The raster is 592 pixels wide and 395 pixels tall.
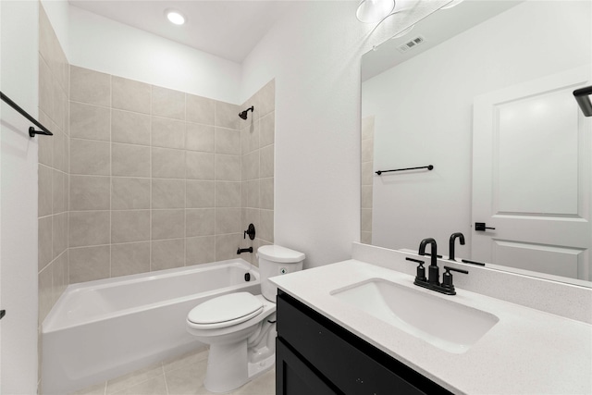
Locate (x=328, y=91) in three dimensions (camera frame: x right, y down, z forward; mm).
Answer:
(206, -667, 1451)

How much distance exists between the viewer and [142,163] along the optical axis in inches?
80.5

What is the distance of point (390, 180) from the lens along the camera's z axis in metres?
1.14

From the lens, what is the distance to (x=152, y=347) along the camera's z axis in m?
1.56

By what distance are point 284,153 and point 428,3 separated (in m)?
1.19

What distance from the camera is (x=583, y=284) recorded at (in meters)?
0.65

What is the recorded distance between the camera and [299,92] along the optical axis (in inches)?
66.6

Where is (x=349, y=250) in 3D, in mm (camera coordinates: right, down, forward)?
(305, 302, 1326)

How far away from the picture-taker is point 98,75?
6.11ft

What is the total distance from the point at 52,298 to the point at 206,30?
2284 mm

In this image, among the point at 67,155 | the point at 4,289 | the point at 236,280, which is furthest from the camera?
the point at 236,280

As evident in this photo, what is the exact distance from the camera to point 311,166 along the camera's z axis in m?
1.59

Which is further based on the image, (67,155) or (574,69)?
(67,155)

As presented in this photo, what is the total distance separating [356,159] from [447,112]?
18.1 inches

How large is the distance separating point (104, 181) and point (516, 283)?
8.47ft

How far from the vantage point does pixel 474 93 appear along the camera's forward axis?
86 cm

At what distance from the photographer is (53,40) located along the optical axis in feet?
4.67

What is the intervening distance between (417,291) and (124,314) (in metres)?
1.69

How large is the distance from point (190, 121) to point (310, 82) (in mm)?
1313

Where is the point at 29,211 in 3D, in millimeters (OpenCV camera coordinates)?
(-1248, 65, 1082)

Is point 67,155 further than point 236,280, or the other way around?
point 236,280

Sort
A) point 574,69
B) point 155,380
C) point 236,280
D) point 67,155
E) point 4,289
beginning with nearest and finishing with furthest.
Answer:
point 574,69 < point 4,289 < point 155,380 < point 67,155 < point 236,280

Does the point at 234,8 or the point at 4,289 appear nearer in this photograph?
the point at 4,289
